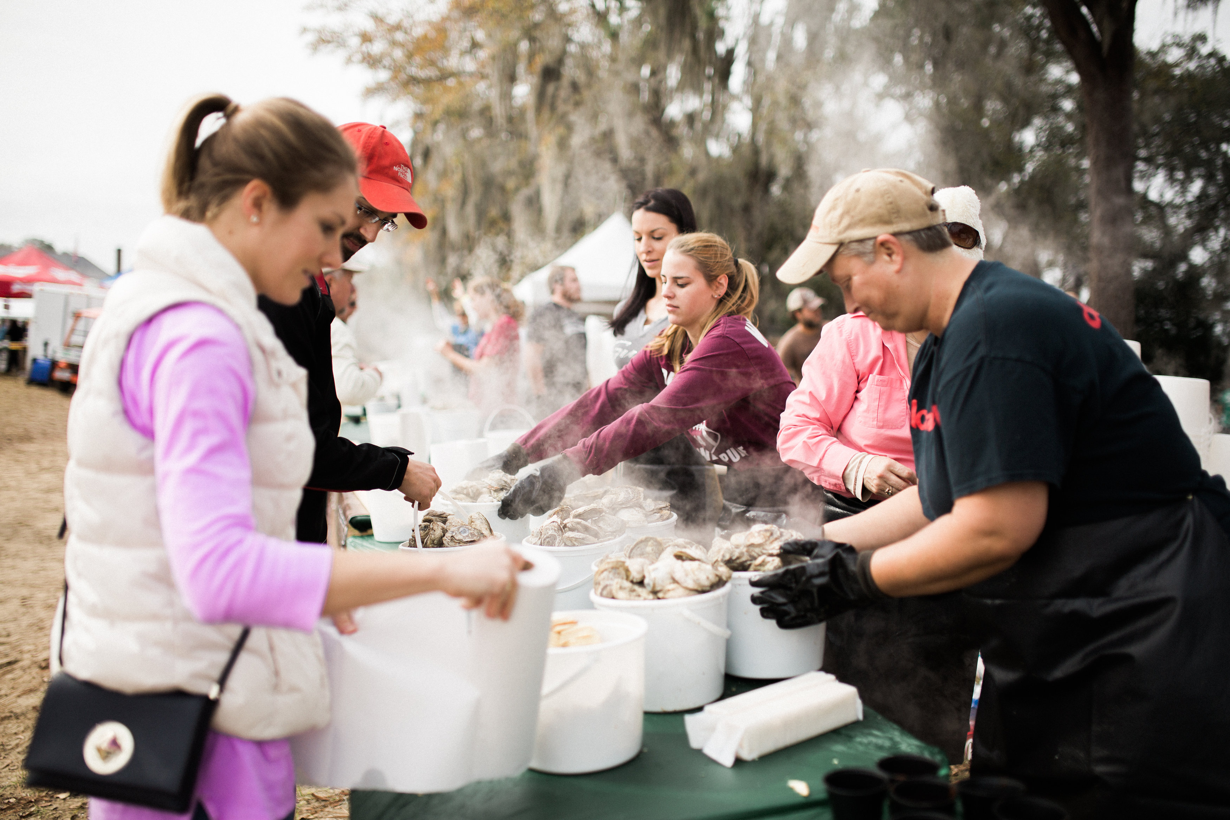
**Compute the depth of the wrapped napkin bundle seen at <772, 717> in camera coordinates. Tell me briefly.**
About 1.49 m from the camera.

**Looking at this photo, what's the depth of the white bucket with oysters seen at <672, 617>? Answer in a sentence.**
It's about 1.60 m away.

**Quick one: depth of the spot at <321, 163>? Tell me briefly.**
About 1.19 m.

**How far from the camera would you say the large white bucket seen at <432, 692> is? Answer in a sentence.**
I'd estimate 1.26 m.

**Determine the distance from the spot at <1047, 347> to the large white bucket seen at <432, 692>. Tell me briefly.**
Close to 1.04 m.

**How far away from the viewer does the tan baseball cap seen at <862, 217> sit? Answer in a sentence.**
I'd estimate 1.50 m.

